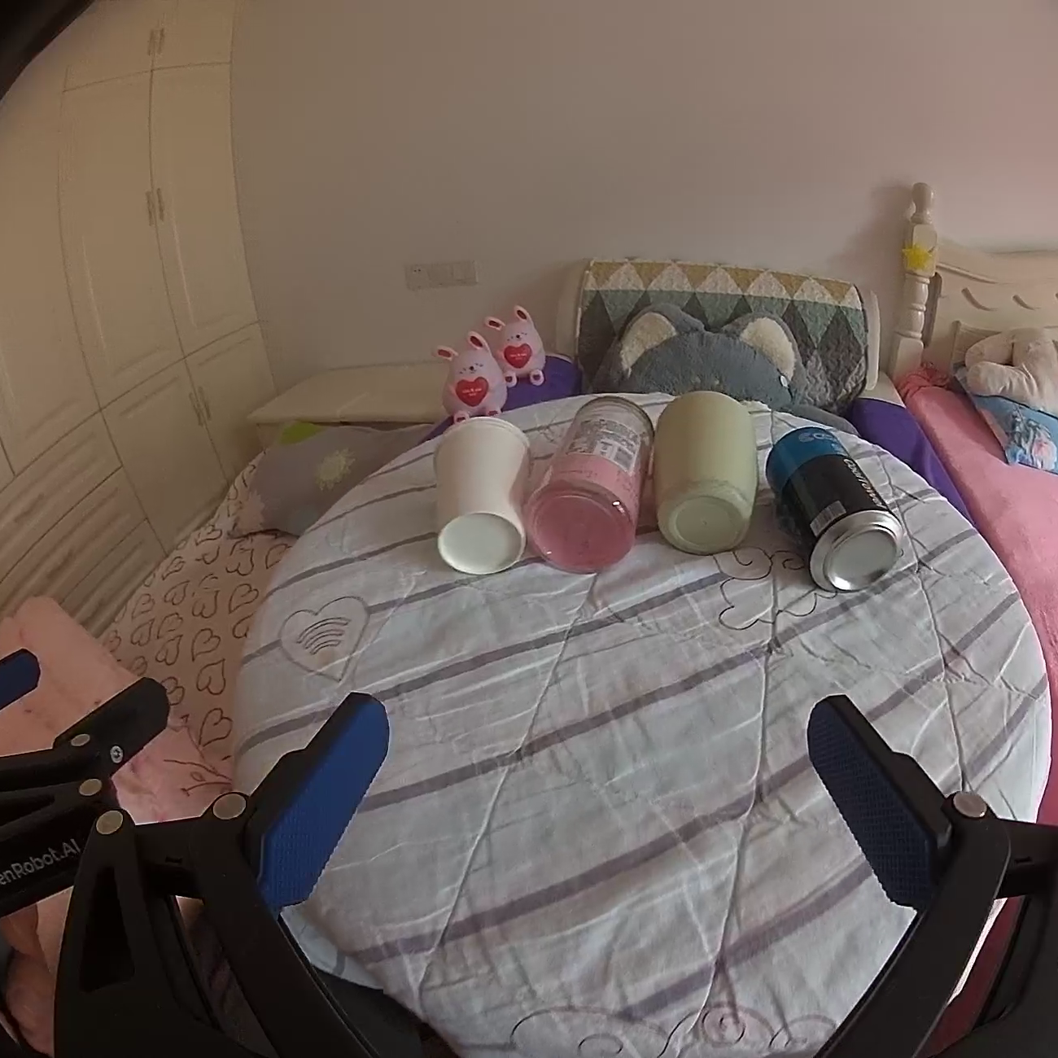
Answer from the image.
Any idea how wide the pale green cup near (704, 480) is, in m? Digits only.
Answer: 0.07
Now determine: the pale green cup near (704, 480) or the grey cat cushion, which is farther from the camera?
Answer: grey cat cushion
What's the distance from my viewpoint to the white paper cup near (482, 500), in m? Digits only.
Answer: 0.29
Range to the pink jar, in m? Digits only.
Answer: 0.29
